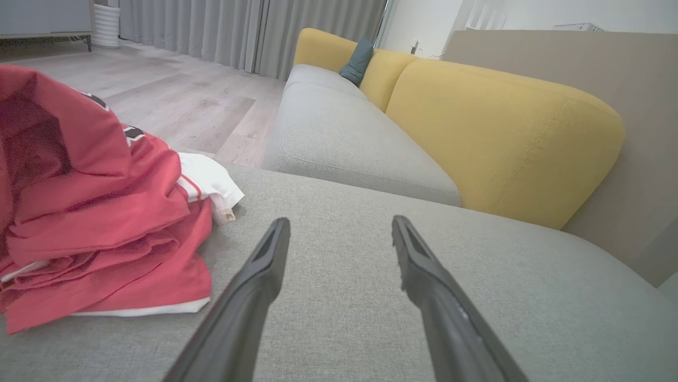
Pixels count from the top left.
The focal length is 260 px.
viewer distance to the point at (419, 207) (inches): 18.8
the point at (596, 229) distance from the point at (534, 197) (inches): 8.7
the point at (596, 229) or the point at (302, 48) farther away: point at (302, 48)
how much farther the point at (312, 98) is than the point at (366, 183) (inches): 17.4
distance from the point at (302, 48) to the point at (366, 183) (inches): 96.9
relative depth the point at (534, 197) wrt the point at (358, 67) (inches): -62.9
